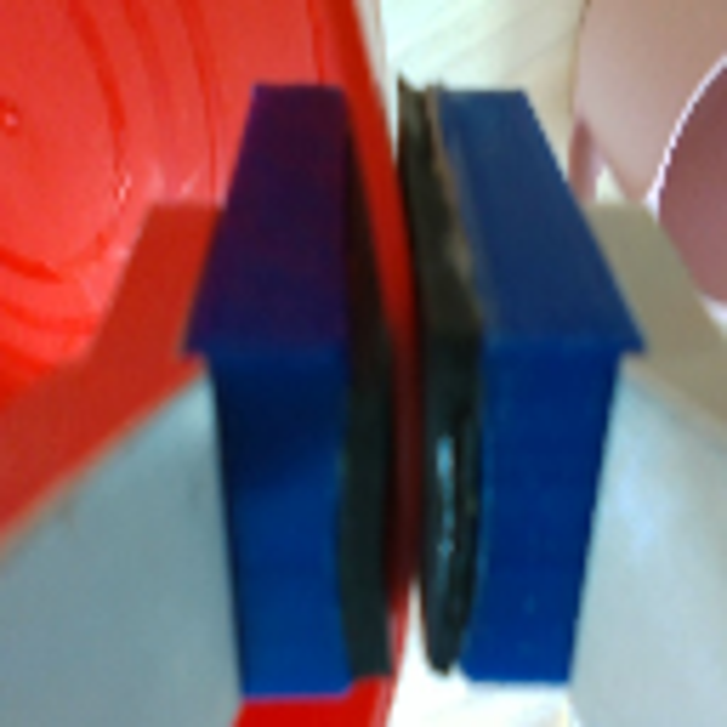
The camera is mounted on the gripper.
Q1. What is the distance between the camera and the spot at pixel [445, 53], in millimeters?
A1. approx. 306mm

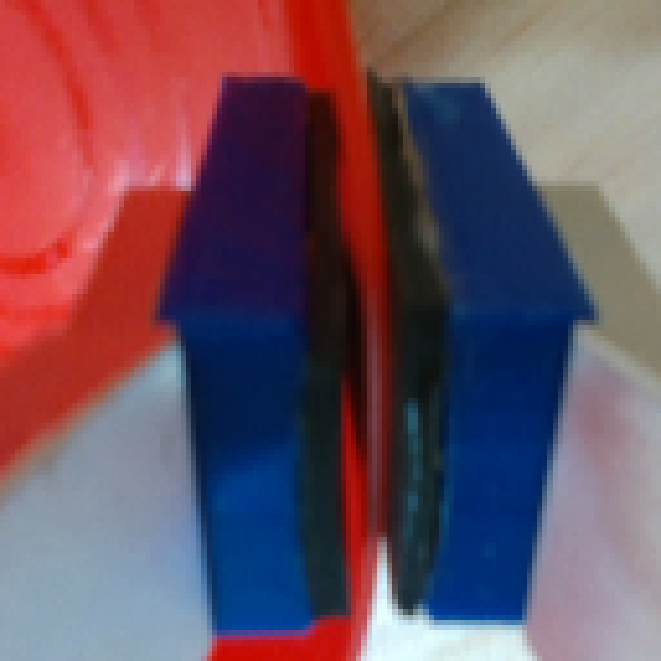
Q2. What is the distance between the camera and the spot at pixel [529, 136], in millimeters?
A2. approx. 113mm

